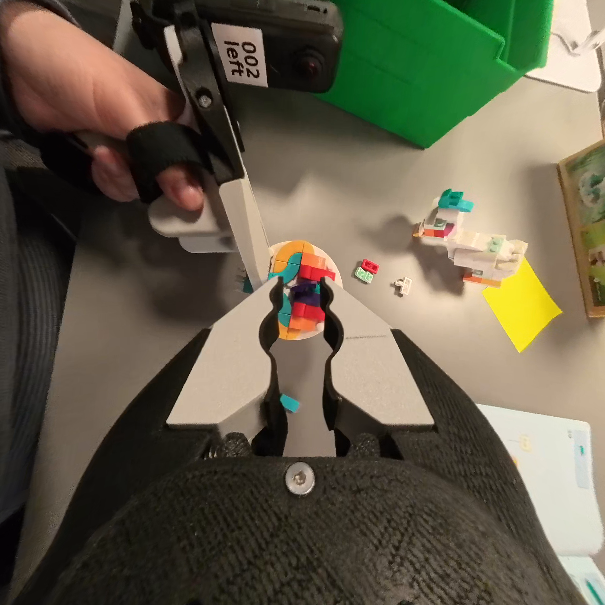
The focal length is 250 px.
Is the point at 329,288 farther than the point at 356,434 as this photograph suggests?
Yes

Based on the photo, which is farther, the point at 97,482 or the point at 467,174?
the point at 467,174

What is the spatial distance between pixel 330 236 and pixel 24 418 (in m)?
0.247

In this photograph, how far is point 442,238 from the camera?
0.225m

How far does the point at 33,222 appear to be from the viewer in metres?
0.180

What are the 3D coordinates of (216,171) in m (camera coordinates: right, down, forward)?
(-0.044, -0.067, 0.129)

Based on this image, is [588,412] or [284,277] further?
[588,412]

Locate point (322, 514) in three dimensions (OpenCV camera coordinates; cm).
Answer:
(0.4, 3.8, 4.5)

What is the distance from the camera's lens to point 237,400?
70 mm

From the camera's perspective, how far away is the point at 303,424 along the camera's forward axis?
20.6 centimetres

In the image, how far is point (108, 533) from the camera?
1.71 inches

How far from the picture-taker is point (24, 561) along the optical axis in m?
0.153

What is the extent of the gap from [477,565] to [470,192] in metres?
0.329

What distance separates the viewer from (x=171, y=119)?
0.151 m

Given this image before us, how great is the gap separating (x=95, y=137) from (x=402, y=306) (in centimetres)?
25.5

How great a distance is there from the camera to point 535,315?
0.921 feet

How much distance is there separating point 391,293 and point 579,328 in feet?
0.807

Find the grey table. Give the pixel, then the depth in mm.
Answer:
[327,183], 237 mm
